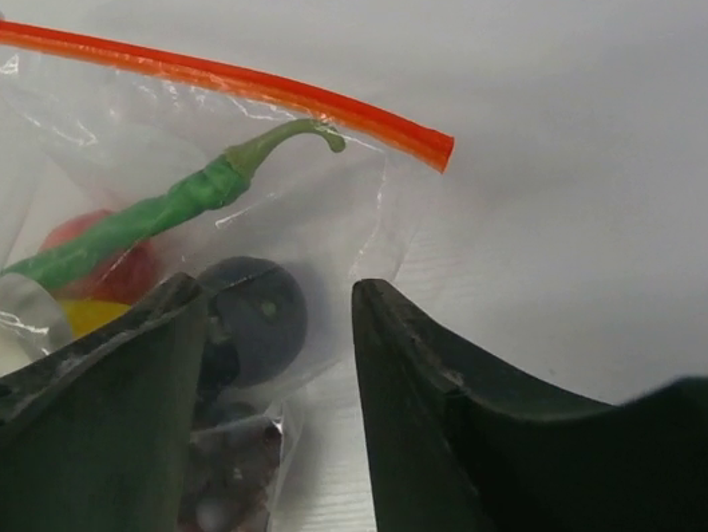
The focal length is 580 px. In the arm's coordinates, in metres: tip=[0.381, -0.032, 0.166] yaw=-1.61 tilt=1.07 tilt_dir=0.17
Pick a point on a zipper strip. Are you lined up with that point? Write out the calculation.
Zipper strip: at (221, 86)
Where the gripper would land if lowered vertically: (389, 296)
Gap right in the picture ≈ -0.056 m
Gap up in the picture ≈ 0.089 m
Picture right, in the arm's axes = (cos(yaw), sin(yaw)) = (cos(-1.61), sin(-1.61)) = (-0.039, -0.999)
Picture up, in the arm's axes = (-sin(yaw), cos(yaw)) = (0.999, -0.039)
Move = gap right · picture right + gap up · picture up = -0.056 · (-0.039, -0.999) + 0.089 · (0.999, -0.039) = (0.091, 0.052) m
Target = tip + move = (0.381, -0.032) + (0.091, 0.052) = (0.472, 0.020) m
Distance to move = √(0.091² + 0.052²) = 0.105 m
Lined up (within 0.02 m)? 0.105 ≥ 0.02, so no
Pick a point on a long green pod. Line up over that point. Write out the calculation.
Long green pod: at (154, 215)
Where the gripper would land if lowered vertically: (389, 296)
Gap right in the picture ≈ -0.090 m
Gap up in the picture ≈ 0.034 m
Picture right, in the arm's axes = (cos(yaw), sin(yaw)) = (cos(-1.61), sin(-1.61)) = (-0.039, -0.999)
Picture up, in the arm's axes = (-sin(yaw), cos(yaw)) = (0.999, -0.039)
Move = gap right · picture right + gap up · picture up = -0.090 · (-0.039, -0.999) + 0.034 · (0.999, -0.039) = (0.037, 0.089) m
Target = tip + move = (0.381, -0.032) + (0.037, 0.089) = (0.418, 0.057) m
Distance to move = √(0.037² + 0.089²) = 0.096 m
Lined up to begin with (within 0.02 m)? 0.096 ≥ 0.02, so no
